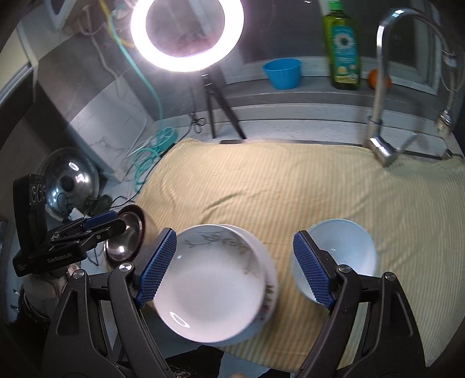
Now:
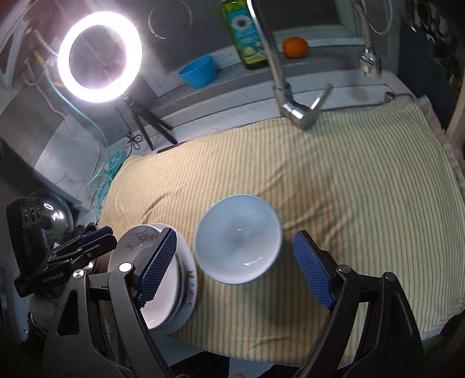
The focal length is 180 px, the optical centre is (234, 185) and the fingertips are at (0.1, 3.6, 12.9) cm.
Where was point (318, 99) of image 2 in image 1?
[403, 143]
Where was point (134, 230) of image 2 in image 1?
[202, 228]
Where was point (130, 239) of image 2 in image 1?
[193, 237]
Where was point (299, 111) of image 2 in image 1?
[385, 149]
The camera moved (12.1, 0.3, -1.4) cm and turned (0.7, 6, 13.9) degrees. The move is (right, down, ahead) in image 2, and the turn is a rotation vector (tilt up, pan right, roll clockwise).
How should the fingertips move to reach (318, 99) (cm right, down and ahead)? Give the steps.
Match in image 1: (403, 143)
Lens distortion: too large to triangulate
Depth by eye ≈ 26.1 cm
Right of the camera ≈ 14.5 cm
Down from the camera ≈ -14.9 cm
Offset = (right, down, depth) − fingertips = (14.5, -14.9, 26.1) − (0.1, 3.6, 12.9) = (14.4, -18.5, 13.2) cm
Between the fingers? no
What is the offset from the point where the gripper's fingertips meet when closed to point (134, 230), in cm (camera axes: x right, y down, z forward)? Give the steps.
Match in image 1: (202, 228)
Lens distortion: too large to triangulate
Depth by eye ≈ 27.9 cm
Right of the camera ≈ -17.9 cm
Down from the camera ≈ 8.1 cm
Offset = (right, down, depth) − fingertips = (-17.9, 8.1, 27.9) − (0.1, 3.6, 12.9) = (-18.0, 4.5, 15.0) cm
Between the fingers? no
